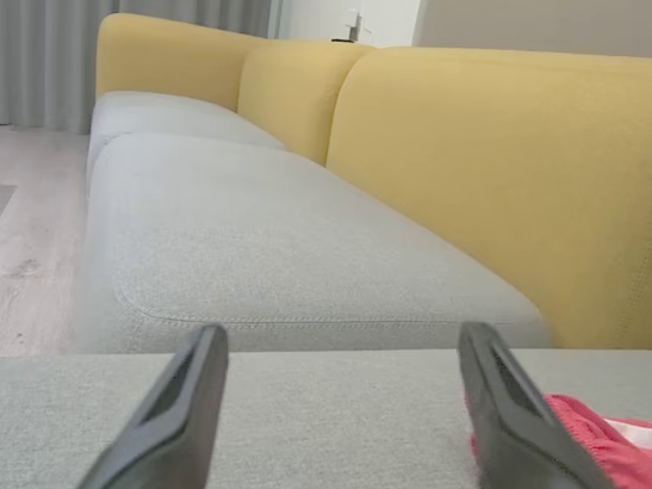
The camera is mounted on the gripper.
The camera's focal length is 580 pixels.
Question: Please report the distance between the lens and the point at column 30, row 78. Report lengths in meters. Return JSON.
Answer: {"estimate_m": 3.352}

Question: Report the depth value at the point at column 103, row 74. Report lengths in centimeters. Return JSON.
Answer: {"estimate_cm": 272.1}

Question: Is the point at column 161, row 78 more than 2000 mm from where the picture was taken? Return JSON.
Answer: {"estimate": true}

